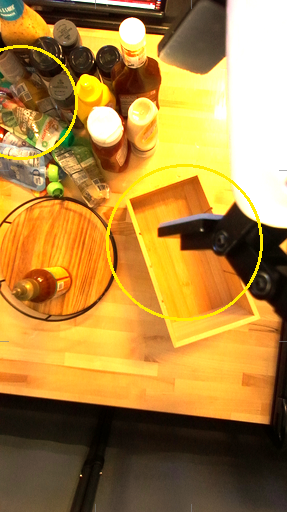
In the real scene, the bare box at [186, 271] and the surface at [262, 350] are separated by 0.227 m, point to point.
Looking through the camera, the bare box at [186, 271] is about 0.563 m away.
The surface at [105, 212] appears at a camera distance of 0.573 m.
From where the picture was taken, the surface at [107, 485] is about 0.576 m away.
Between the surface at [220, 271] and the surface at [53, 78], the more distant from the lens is the surface at [220, 271].
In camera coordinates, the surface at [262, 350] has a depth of 0.573 m.
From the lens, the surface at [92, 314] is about 0.578 m away.
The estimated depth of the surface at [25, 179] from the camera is 0.554 m.
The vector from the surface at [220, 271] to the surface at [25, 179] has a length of 0.431 m.
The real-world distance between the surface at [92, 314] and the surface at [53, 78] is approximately 0.429 m.
